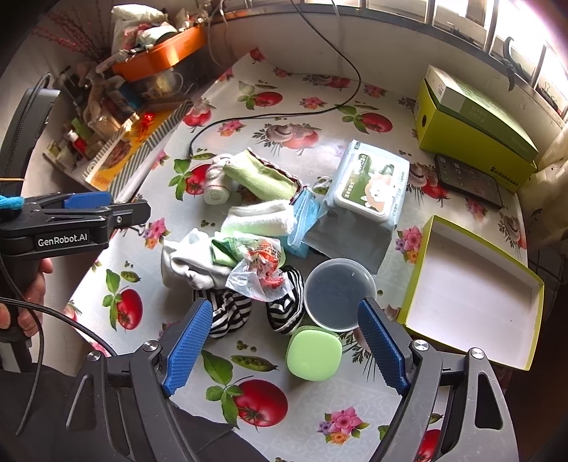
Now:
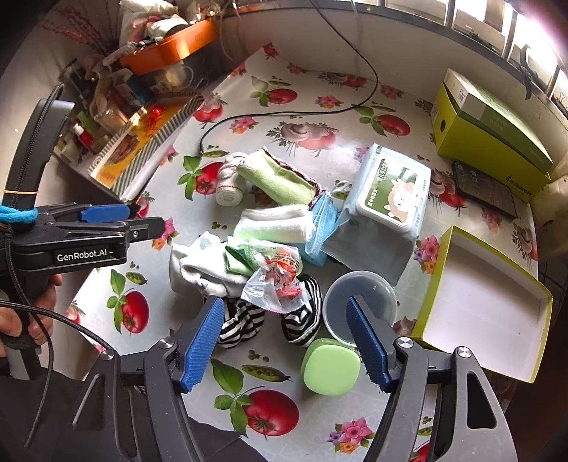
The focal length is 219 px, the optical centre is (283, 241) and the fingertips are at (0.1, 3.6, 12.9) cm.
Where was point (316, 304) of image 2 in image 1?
[298, 292]
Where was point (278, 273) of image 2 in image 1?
[261, 263]
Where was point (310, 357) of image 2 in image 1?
[294, 344]
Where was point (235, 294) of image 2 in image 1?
[222, 284]
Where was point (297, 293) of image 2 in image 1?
[280, 283]
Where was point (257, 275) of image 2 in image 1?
[241, 265]
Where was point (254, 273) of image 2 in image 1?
[238, 264]
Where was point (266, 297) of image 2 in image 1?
[250, 286]
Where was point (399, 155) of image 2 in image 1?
[379, 150]
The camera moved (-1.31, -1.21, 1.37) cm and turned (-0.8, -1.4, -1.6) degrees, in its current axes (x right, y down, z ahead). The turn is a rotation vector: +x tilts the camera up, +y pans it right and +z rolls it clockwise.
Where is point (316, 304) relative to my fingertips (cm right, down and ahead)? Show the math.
Same point in image 1: (298, 292)
Lens distortion: small
With the camera's turn undone = (298, 292) rotated by (0.8, 1.4, 1.6) degrees = (302, 289)
Shift in y = 289 - 304 = -15 px
Pixels from centre = 289 - 241 = 48 px
Depth = (focal length * move down - pixels from centre * move ahead) / shift = (219 * (-1.21) - 48 * 1.37) / (-15) = (-264.99 - 65.76) / (-15) = -330.75 / (-15) = 22.1 cm
Right of the camera: about 3.4 cm
Down from the camera: about 6.5 cm
From the fingertips = (right, down, depth) - fingertips = (3.4, 6.5, 22.1) - (0.1, 3.6, 12.9) = (3.3, 2.9, 9.2) cm
Between the fingers? no
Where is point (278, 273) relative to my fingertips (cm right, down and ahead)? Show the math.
Same point in image 1: (261, 263)
Lens distortion: small
With the camera's turn undone = (261, 263) rotated by (0.8, 1.4, 1.6) degrees = (266, 259)
Shift in y = 259 - 273 = -14 px
Pixels from centre = 259 - 241 = 18 px
Depth = (focal length * move down - pixels from centre * move ahead) / shift = (219 * (-1.21) - 18 * 1.37) / (-14) = (-264.99 - 24.66) / (-14) = -289.65 / (-14) = 20.7 cm
Right of the camera = (x - centre x) * depth / focal length = (278 - 283) * 20.7 / 219 = -0.5 cm
Down from the camera = (y - centre y) * depth / focal length = (273 - 241) * 20.7 / 219 = 3.0 cm
From the fingertips = (right, down, depth) - fingertips = (-0.5, 3.0, 20.7) - (0.1, 3.6, 12.9) = (-0.6, -0.6, 7.8) cm
Between the fingers? no
